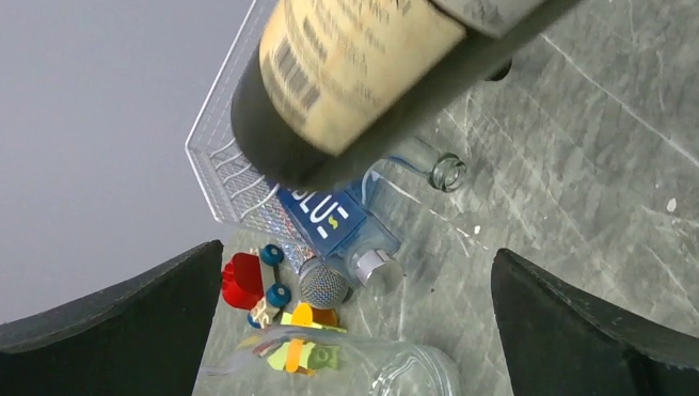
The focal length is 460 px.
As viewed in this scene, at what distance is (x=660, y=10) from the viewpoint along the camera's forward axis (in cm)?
30.3

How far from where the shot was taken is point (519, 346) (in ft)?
0.39

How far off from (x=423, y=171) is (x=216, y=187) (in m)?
0.23

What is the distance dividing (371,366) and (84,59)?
0.55 m

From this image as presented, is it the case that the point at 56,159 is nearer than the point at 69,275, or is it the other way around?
the point at 56,159

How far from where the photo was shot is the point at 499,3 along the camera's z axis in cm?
10.8

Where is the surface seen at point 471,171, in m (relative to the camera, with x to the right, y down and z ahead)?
(0.107, -0.023, 0.397)

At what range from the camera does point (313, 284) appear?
0.45 metres

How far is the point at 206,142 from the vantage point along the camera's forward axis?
0.58 m

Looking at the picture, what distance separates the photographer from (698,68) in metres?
0.27

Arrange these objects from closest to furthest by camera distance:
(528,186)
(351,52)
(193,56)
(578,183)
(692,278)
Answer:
(351,52), (692,278), (578,183), (528,186), (193,56)

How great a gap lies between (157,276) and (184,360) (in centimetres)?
2.5

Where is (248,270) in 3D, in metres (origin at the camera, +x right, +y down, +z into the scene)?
(-0.124, 0.089, 0.576)

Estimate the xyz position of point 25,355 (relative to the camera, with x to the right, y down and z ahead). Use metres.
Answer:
(-0.044, 0.021, 0.064)

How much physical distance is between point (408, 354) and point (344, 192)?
15.8 cm

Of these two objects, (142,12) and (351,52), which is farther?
(142,12)

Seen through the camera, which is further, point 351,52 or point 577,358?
point 351,52

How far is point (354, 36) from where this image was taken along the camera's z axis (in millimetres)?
133

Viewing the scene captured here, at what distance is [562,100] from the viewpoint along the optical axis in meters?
0.34

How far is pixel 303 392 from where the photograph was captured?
0.27m

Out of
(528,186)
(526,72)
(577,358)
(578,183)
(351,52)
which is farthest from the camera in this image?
(526,72)

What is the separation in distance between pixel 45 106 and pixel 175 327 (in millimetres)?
619

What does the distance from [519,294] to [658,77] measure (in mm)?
255
